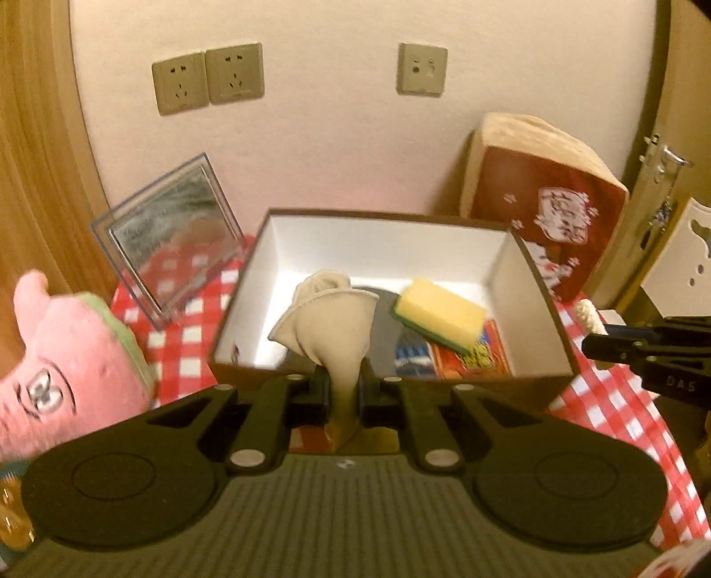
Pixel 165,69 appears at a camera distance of 368 millimetres.
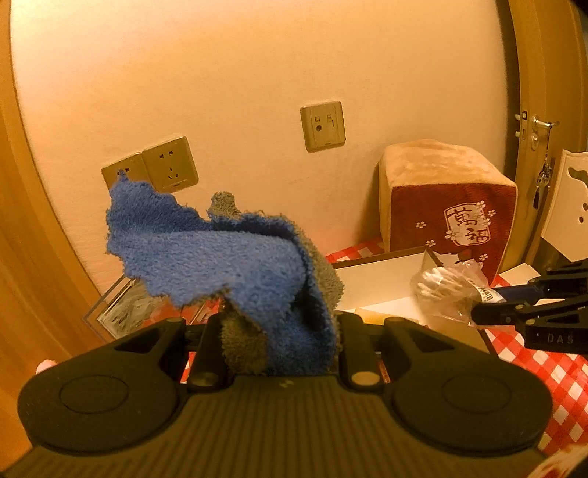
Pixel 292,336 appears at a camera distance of 72 millimetres.
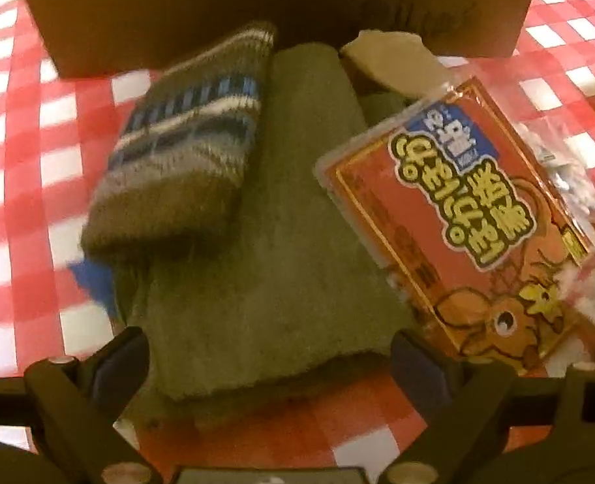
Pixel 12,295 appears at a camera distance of 238 millimetres.
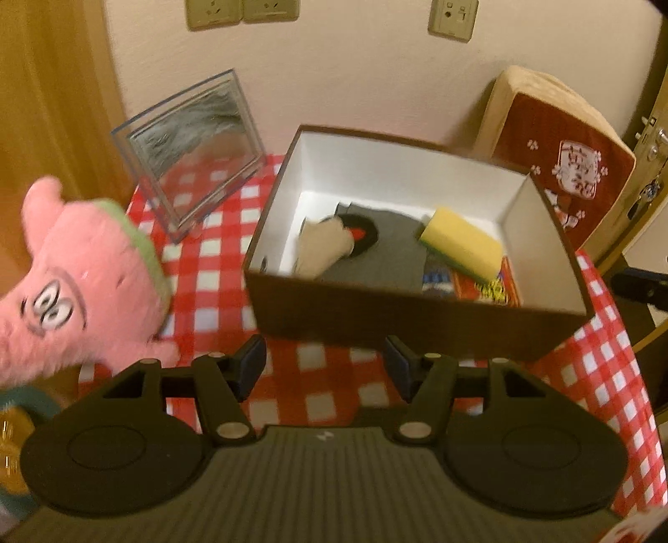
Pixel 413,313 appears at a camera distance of 251 millimetres.
